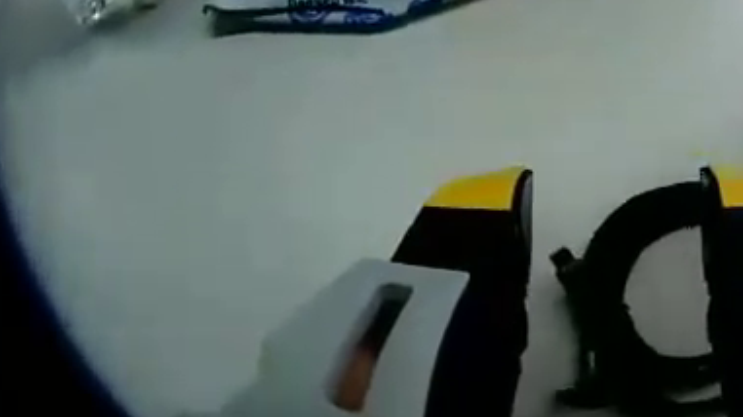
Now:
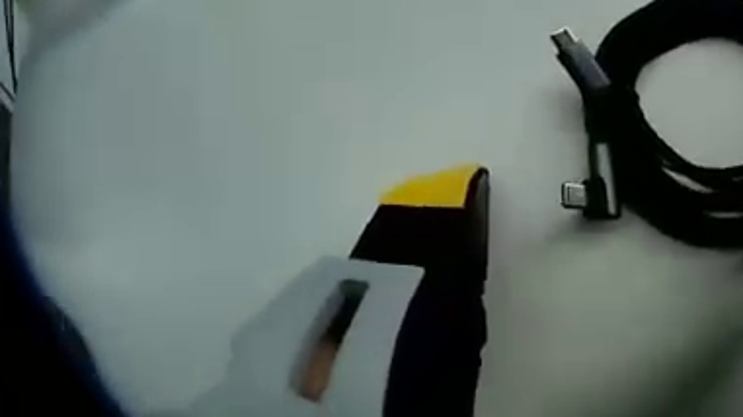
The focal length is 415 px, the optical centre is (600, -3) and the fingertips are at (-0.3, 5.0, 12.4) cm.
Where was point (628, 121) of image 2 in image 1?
[617, 325]
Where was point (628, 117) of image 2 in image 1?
[617, 322]
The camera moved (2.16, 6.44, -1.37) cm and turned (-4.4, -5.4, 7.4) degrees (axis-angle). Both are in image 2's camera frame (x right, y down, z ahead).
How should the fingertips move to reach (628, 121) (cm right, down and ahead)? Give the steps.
Same point in image 1: (617, 325)
Lens distortion: too large to triangulate
Estimated depth ~ 13.1 cm
Right of the camera = (x - centre x) * depth / focal length = (628 - 600) * 13.1 / 415 = 0.9 cm
Down from the camera = (y - centre y) * depth / focal length = (121 - (-3)) * 13.1 / 415 = 3.9 cm
From the fingertips = (right, down, depth) - fingertips = (0.9, 3.9, 13.1) - (-0.3, 5.0, 12.4) = (1.2, -1.1, 0.7) cm
Between the fingers? maybe
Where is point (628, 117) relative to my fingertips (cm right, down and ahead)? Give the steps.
Same point in image 1: (617, 322)
Lens distortion: too large to triangulate
Estimated depth ~ 13.2 cm
Right of the camera ~ 0.9 cm
Down from the camera ~ 4.0 cm
From the fingertips = (right, down, depth) - fingertips = (0.9, 4.0, 13.2) - (-0.3, 5.0, 12.4) = (1.2, -1.0, 0.8) cm
Between the fingers? maybe
